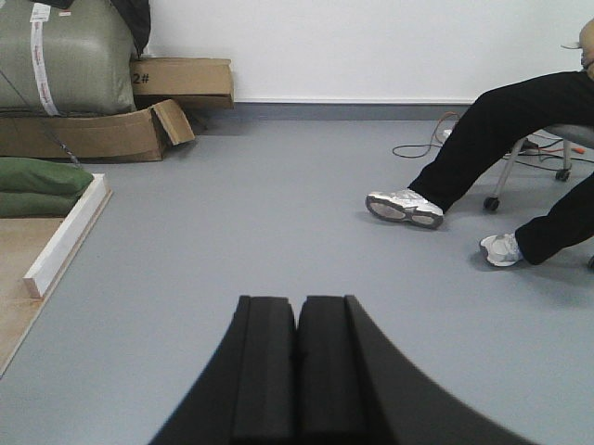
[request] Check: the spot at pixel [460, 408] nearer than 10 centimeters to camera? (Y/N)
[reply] Y
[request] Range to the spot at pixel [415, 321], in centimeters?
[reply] 136.8 centimeters
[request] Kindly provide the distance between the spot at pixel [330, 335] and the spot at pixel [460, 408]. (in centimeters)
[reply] 3.3 centimeters
